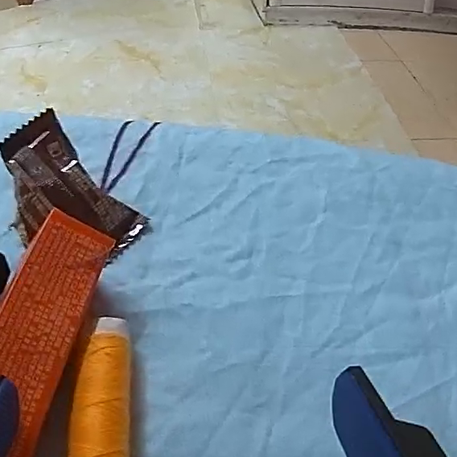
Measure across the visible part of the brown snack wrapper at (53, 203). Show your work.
Real span ≈ 3.4 cm
Edges: (19, 233), (88, 174)
Span in the image = √((88 - 19)² + (233 - 174)²) = 91 px
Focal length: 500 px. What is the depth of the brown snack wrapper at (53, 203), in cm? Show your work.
Depth = focal length · real span / span in the image = 500 · 3.4 / 91 = 18.7 cm
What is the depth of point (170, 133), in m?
0.22
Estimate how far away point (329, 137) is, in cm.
140.5
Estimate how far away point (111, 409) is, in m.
0.13
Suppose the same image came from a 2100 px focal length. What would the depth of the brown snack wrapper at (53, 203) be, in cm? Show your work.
Depth = focal length · real span / span in the image = 2100 · 3.4 / 91 = 78.5 cm
